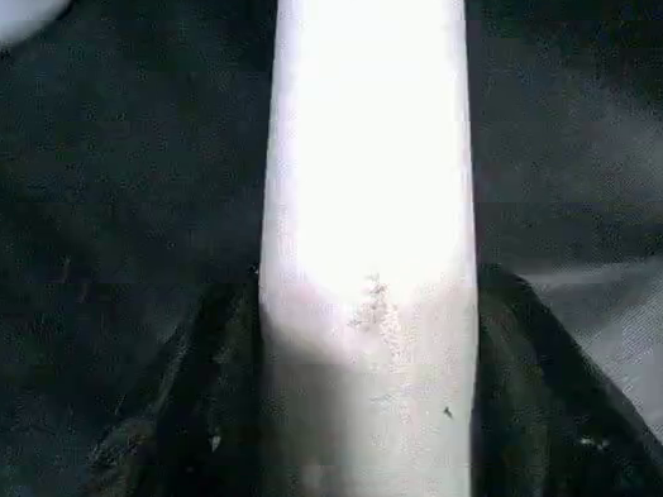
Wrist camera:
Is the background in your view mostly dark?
Yes, it's mostly dark.
How far is the point @ (370, 192) from me, looking through this camera, in millimetres? Just the number.
86
In this picture, how far from the camera is the spot at pixel (339, 262), in millimetres? Just the number.
84
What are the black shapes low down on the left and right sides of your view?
They look like the fingers of your gripper.
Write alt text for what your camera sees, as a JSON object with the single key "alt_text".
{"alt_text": "A long, pale, brightly overexposed object between two dark shapes, against a dark fabric-like background."}
How far into the scene is the spot at pixel (347, 366), counting from the camera, in millimetres? Just the number.
80
Say the depth of the spot at pixel (402, 91). Report lengths in millimetres. Just the number.
92
